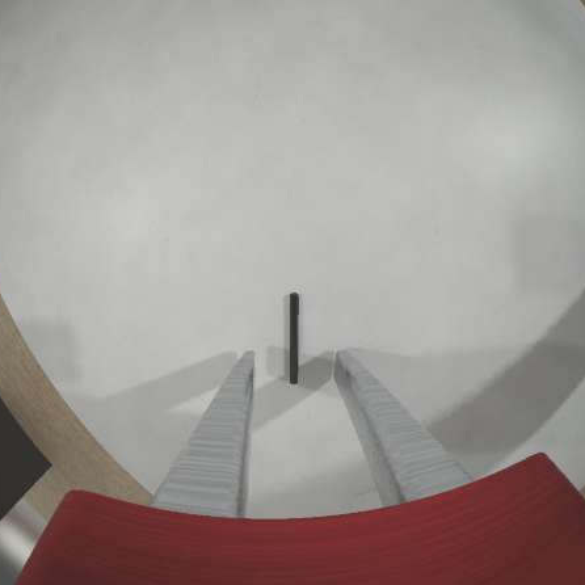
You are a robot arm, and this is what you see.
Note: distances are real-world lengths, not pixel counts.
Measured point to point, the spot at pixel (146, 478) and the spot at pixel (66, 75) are 0.320 m apart.
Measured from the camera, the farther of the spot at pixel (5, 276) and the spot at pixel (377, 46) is the spot at pixel (5, 276).
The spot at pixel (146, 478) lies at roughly 0.186 m from the camera.
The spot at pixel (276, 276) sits 0.136 m from the camera.
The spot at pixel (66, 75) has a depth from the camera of 0.106 m.
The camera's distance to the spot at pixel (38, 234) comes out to 0.135 m.
